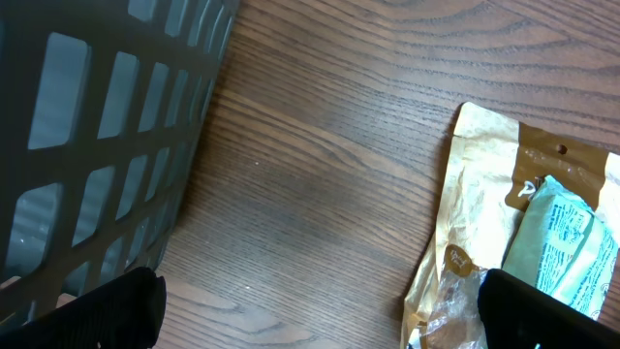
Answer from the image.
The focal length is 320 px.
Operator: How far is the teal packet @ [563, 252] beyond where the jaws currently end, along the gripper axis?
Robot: It's 0.082 m.
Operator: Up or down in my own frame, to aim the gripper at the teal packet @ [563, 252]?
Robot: Go down.
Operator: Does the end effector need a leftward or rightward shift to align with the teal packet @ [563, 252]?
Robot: That's right.
